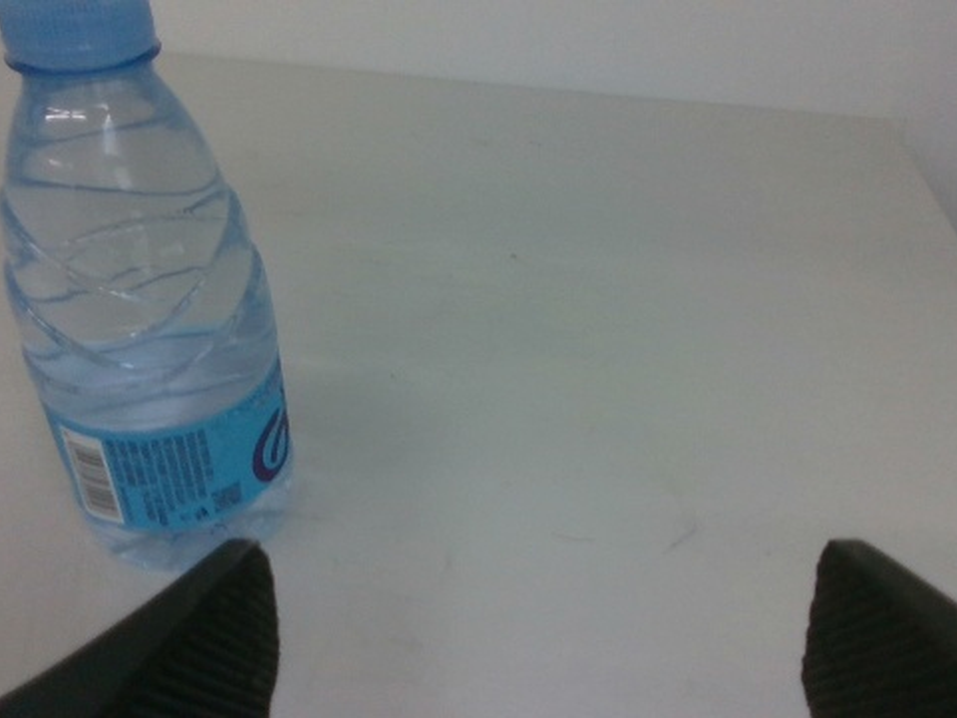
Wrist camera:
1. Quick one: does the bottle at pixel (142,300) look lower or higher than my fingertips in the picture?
Higher
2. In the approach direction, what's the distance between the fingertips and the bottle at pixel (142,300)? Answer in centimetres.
11.0
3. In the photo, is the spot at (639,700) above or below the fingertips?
Below
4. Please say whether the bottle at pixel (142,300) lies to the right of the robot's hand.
No
